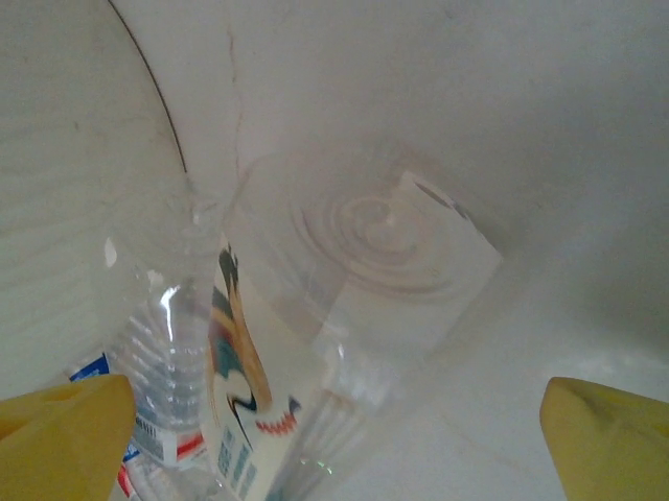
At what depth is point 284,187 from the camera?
156 mm

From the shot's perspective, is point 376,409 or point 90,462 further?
point 376,409

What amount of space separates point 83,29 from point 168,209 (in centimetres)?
8.0

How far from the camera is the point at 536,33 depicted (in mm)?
86

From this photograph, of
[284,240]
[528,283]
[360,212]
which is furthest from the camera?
[284,240]

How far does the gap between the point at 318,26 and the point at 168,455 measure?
0.700 feet

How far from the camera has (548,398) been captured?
9.2cm

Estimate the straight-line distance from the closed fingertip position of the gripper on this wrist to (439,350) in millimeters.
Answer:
57

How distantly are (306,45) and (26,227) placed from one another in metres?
0.121

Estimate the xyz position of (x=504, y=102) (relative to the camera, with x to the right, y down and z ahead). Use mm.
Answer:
(40, -35, 95)

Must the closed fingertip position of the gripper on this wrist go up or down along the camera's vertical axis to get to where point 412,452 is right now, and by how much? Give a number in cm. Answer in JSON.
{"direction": "down", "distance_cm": 5.2}

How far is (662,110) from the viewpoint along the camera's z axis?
0.078 meters

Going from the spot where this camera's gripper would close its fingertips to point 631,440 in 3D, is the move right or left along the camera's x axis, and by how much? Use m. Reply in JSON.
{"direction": "right", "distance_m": 0.049}

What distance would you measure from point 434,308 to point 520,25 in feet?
0.269

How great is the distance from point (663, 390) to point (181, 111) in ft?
0.631

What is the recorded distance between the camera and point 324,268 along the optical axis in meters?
0.160

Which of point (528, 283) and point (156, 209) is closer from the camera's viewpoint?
point (528, 283)

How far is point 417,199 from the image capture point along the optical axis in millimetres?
121

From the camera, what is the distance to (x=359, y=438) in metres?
0.195

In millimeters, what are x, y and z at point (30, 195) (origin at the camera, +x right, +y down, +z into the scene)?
(-110, -20, 149)

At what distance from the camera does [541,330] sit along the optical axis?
0.112m

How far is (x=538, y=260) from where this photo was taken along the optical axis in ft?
0.344

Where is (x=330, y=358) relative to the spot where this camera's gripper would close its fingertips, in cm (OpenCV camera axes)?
(-0.2, 1.4, 8.8)

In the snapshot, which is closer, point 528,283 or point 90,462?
point 90,462

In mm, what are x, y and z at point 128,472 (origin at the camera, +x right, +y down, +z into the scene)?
(-179, 194, 356)

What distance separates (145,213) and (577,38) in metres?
0.153

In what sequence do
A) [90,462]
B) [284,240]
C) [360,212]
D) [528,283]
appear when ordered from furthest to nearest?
[284,240]
[360,212]
[528,283]
[90,462]
